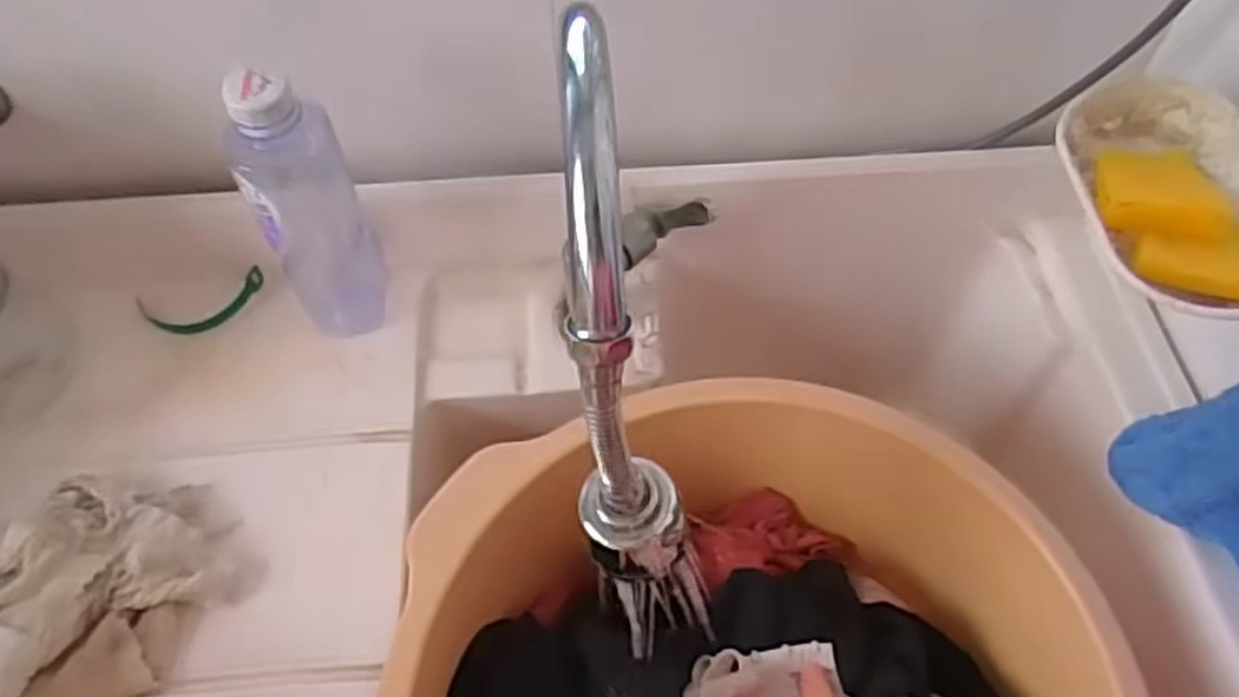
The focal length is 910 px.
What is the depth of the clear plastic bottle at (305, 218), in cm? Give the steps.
Edges: (248, 68), (359, 336)
Actual size ≈ 16.5 cm
Apparent size = √((359 − 248)² + (336 − 68)²) = 290 px
Distance from the camera = focal length × actual size / apparent size = 910 × 16.5 / 290 = 51.8 cm
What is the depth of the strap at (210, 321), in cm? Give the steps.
Edges: (141, 316), (265, 280)
Actual size ≈ 8.3 cm
Apparent size = √((265 − 141)² + (316 − 280)²) = 129 px
Distance from the camera = focal length × actual size / apparent size = 910 × 8.3 / 129 = 58.6 cm
